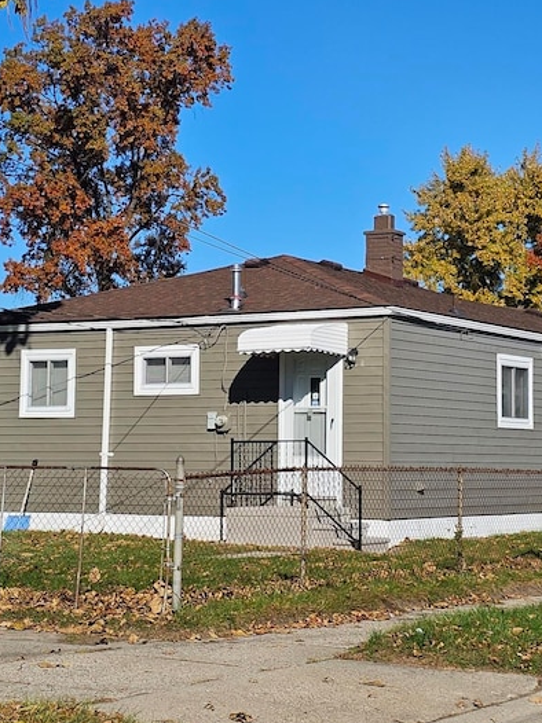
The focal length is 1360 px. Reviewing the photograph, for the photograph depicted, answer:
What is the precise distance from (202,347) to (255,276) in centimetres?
269

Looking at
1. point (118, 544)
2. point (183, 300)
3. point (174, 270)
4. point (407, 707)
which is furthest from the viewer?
point (174, 270)

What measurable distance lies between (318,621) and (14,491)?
1276cm

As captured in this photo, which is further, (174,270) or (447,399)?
(174,270)

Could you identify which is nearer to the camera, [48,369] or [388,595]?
[388,595]

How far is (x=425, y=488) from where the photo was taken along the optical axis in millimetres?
22376

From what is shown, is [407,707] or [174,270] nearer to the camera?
[407,707]

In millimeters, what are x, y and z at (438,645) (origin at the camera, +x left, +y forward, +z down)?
(-1400, 11507, 2372)

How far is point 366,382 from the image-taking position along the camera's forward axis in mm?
21764

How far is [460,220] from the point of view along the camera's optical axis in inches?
2076

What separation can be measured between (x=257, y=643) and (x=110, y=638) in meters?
1.33

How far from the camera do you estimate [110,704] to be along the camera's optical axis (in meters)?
9.14

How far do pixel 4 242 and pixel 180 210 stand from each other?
546cm

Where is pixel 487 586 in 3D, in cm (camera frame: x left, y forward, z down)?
(-251, 1585, 260)

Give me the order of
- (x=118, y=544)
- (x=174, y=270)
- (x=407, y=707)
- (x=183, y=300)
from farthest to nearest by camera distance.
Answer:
(x=174, y=270) → (x=183, y=300) → (x=118, y=544) → (x=407, y=707)

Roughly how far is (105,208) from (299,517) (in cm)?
2199

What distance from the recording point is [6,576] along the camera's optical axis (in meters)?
16.0

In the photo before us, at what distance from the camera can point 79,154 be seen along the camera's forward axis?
4103 centimetres

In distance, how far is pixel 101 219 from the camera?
1610 inches

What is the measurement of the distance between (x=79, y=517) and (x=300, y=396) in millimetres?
4503

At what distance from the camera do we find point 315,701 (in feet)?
31.3

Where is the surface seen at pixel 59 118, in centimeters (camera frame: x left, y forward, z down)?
(635, 4050, -729)

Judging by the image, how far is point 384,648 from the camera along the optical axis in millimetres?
11516
